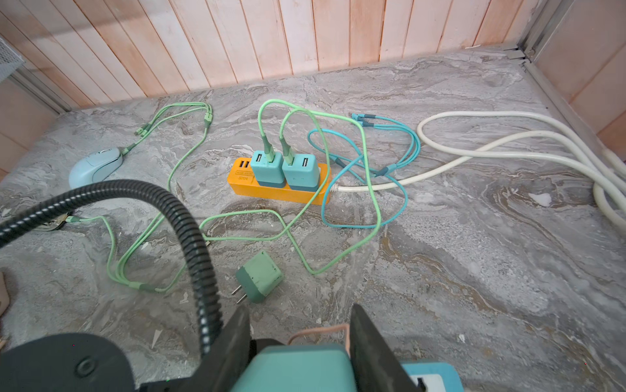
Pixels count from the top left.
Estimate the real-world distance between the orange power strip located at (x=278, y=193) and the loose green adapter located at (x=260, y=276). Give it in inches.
approximately 4.5 in
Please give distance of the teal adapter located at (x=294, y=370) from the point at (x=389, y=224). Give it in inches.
approximately 9.9 in
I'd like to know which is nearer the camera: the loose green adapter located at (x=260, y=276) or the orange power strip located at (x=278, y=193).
the loose green adapter
